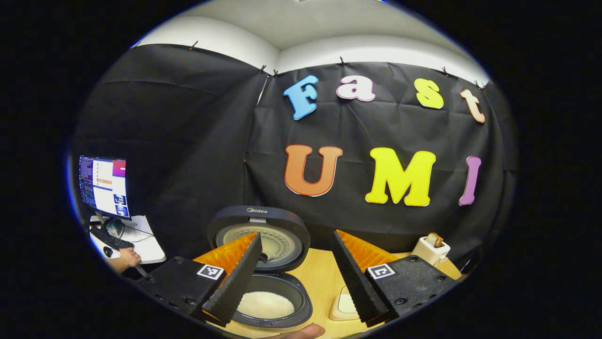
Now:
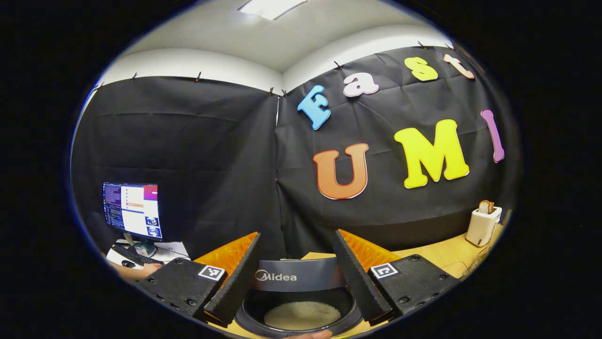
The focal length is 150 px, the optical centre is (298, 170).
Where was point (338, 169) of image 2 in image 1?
[307, 166]
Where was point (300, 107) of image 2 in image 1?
[286, 92]
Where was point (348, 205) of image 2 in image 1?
[309, 203]
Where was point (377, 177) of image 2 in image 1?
[342, 184]
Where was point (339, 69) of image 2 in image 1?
[342, 66]
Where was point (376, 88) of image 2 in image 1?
[371, 97]
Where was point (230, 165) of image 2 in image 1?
[201, 142]
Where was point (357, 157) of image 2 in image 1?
[329, 160]
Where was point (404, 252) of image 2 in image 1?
hidden
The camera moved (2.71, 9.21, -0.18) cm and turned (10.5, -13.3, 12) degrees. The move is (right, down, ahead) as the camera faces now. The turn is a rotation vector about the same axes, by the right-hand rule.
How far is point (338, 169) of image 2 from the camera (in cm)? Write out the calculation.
In image 1: (307, 166)
Lens distortion: small
With the camera's turn undone = (307, 166) rotated by (-10.5, 13.3, -12) degrees = (345, 188)
Disparity in y = 188 - 169 = 19 px
Pixels from centre = 188 - 170 = 18 px
Depth = (focal length * move down - pixels from centre * move ahead) / disparity = (150 * 9.21 - 18 * (-0.18)) / 19 = (1381.5 - (-3.24)) / 19 = 1384.74 / 19 = 72.9 cm
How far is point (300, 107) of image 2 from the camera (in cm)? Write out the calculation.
In image 1: (286, 92)
Lens distortion: too large to triangulate
Estimated depth ≈ 98.2 cm
